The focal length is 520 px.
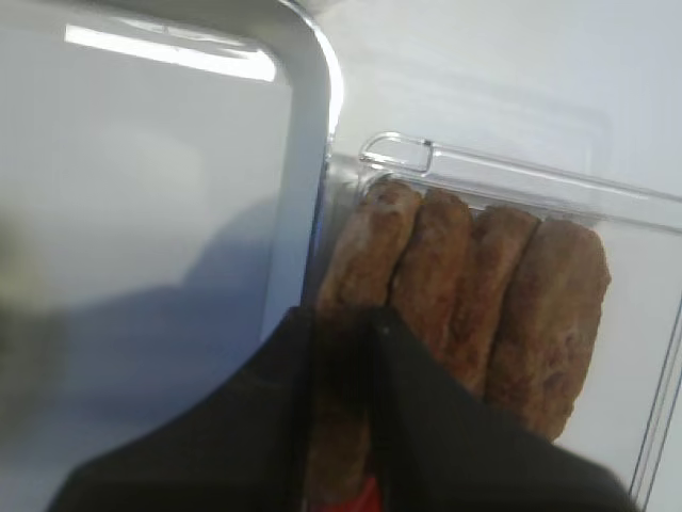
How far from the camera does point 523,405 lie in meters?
0.16

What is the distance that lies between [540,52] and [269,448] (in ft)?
0.66

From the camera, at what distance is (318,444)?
118mm

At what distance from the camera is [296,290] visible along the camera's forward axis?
0.617 feet

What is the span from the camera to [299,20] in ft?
0.53

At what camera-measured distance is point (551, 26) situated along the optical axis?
0.21 metres

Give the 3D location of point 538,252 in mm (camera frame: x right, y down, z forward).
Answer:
(63, 4, 169)

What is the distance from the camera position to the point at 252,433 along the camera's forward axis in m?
0.07

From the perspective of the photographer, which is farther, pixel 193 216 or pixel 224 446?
pixel 193 216

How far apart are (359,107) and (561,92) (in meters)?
0.09

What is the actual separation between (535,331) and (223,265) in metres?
0.11

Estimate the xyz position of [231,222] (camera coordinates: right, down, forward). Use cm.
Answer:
(-4.1, -0.6, 18.8)

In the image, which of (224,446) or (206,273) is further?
(206,273)

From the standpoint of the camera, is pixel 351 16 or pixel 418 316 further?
pixel 351 16

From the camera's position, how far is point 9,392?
17.9 cm

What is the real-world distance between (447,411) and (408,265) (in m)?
0.07

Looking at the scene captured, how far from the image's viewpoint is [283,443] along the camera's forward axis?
0.221 ft

